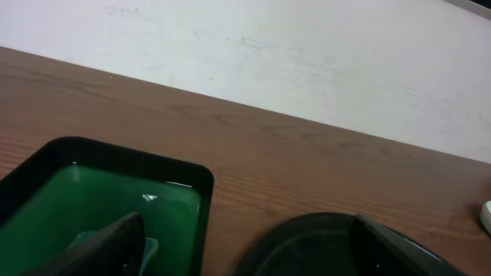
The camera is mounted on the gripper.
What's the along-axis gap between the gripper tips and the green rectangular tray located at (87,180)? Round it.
17 cm
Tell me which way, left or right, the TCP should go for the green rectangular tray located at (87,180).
left
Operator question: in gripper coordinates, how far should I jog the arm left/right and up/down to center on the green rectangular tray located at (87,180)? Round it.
left by 19 cm, then down by 10 cm
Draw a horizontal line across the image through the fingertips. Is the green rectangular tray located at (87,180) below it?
no
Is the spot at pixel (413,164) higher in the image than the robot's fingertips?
yes
